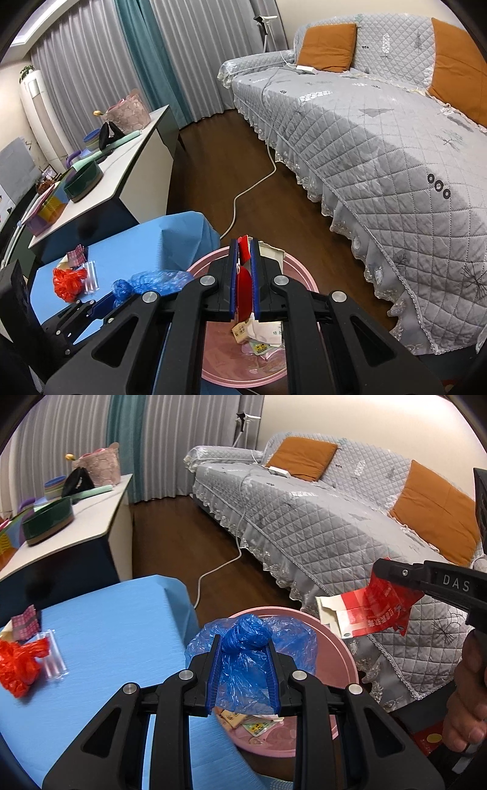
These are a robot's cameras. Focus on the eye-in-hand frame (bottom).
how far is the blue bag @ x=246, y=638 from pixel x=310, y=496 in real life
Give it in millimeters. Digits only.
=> 590
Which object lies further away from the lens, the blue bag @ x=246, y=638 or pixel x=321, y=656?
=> pixel x=321, y=656
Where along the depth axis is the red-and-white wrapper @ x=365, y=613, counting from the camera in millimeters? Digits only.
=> 168
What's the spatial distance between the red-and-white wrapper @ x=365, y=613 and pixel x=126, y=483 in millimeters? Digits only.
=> 888
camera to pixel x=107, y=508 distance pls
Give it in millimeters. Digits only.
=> 307
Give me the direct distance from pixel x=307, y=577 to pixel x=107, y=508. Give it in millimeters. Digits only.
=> 604
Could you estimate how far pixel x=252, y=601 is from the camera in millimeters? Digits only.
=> 744
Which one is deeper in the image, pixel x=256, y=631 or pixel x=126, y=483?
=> pixel x=126, y=483
